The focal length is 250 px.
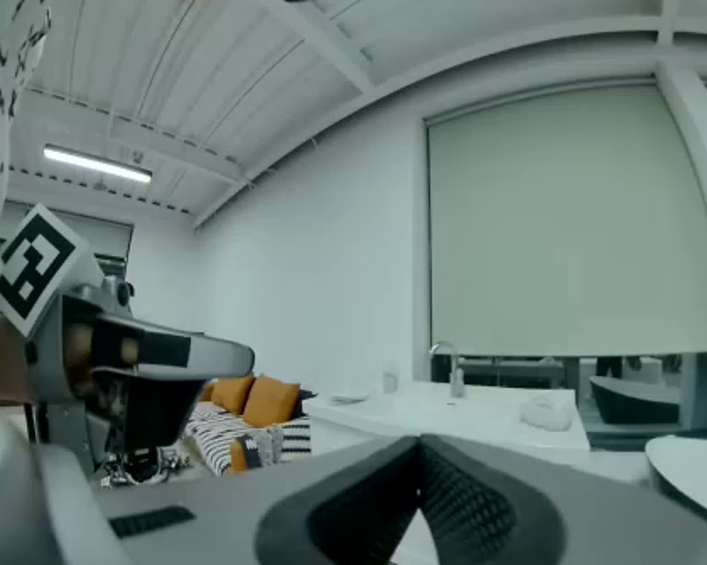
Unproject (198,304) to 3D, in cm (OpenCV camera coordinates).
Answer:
(-186.1, 23.2, 297.4)

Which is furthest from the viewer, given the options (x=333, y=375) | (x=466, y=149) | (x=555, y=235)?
(x=333, y=375)

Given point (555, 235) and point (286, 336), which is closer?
point (555, 235)

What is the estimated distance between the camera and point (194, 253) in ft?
10.583

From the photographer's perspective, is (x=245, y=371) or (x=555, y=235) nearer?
(x=245, y=371)

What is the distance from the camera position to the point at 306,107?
70.03 inches

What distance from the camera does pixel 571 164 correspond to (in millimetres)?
830

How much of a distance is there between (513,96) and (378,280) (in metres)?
1.262

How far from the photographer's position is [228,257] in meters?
2.577

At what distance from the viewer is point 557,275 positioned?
0.838 m

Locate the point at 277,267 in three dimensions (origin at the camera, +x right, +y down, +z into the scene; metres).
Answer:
(-0.586, -0.119, 2.012)

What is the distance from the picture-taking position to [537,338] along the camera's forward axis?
0.864 m

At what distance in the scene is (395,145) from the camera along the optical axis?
4.775ft

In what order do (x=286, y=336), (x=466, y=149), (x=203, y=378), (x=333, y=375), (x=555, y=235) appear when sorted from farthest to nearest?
(x=286, y=336)
(x=333, y=375)
(x=466, y=149)
(x=555, y=235)
(x=203, y=378)

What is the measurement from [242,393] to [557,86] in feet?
7.620

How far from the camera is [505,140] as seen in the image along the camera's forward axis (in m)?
1.047

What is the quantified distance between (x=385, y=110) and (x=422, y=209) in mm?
823

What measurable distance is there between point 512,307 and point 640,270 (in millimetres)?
579

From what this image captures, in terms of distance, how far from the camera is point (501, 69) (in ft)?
3.378

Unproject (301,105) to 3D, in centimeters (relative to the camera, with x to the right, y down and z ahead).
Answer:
(-44.6, -131.6, 177.5)

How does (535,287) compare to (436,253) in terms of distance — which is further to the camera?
(436,253)

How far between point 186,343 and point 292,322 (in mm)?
1715

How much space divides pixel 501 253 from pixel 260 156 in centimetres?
222.8
